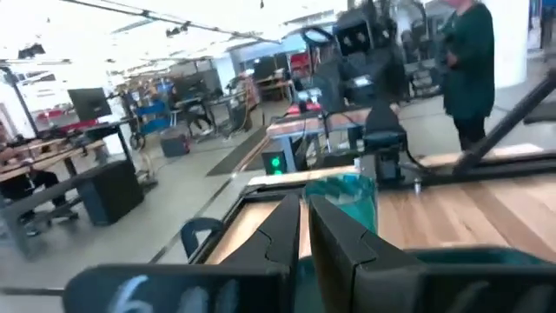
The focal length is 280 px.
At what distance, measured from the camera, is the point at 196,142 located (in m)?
5.66

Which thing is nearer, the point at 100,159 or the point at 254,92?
the point at 100,159

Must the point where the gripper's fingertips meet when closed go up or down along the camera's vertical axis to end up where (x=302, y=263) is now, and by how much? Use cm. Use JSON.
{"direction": "down", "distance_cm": 14.5}

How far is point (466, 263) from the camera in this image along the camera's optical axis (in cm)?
38.6

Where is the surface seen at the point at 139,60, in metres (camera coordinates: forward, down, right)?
(4.856, -1.711, -2.440)

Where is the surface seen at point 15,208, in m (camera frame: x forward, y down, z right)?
(2.717, 0.480, -2.580)

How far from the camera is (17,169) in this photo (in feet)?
8.66

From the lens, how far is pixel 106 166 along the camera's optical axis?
129.70 inches

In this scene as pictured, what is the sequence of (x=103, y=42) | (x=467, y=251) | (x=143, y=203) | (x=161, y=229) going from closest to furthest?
(x=467, y=251) → (x=161, y=229) → (x=143, y=203) → (x=103, y=42)

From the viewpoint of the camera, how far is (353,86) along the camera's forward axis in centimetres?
35.8

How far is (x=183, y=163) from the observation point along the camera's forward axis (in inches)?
198.01

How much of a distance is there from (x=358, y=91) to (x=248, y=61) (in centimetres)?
520.5

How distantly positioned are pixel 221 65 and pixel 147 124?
1755 mm

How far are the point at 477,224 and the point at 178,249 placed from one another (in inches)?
90.17

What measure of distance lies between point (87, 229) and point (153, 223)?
88.6 centimetres

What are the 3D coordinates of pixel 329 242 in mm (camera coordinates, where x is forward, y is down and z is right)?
(75, 22, 13)

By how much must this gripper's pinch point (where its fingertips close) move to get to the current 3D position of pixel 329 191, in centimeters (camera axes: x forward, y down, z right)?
(26.1, 2.4, 5.5)

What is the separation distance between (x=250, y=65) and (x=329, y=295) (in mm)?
5494

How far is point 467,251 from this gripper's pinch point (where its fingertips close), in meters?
0.39

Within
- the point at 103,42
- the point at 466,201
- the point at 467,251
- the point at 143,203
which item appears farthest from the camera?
the point at 103,42

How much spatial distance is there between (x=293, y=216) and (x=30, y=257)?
149.94 inches

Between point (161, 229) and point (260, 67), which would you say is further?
point (260, 67)

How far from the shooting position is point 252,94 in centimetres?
541.5

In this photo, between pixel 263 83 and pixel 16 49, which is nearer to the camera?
pixel 16 49

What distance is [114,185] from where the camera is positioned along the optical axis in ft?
10.77

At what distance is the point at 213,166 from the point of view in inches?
174.40

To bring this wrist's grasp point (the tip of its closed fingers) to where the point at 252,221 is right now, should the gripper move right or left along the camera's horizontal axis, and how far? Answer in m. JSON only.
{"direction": "left", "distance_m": 0.073}
